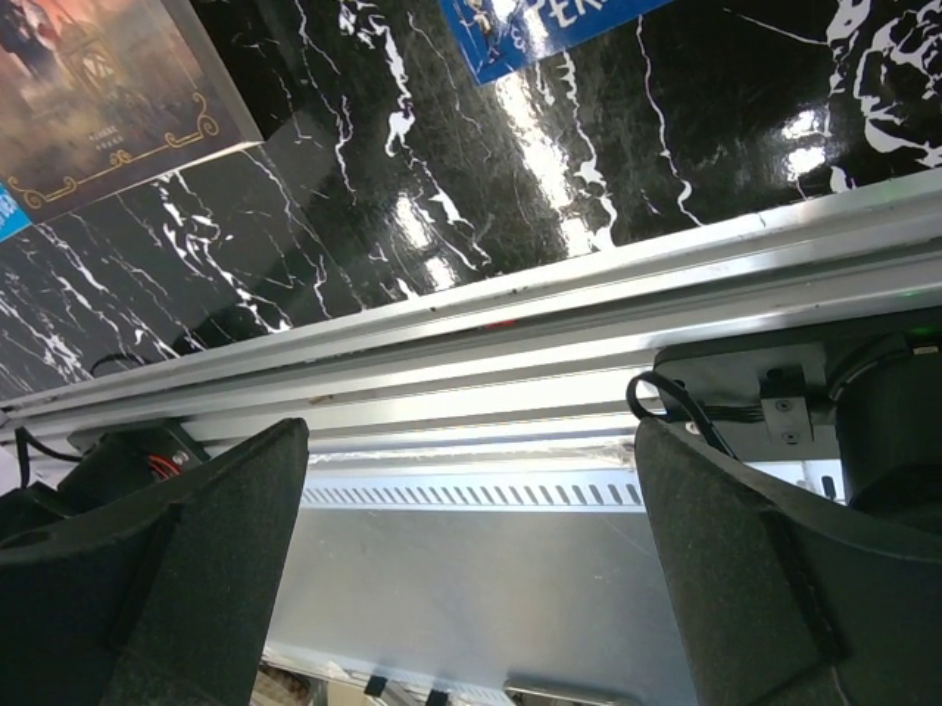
**How much farther forward along the approach axis is the blue cartoon cover near 505,36 than the fingertips? (Unit: mm) Digits only.**
109

**Quick one: lateral offset from the jaws to the blue cartoon cover near 505,36? (Unit: mm) Digits only. Use signs: + is left.**
-11

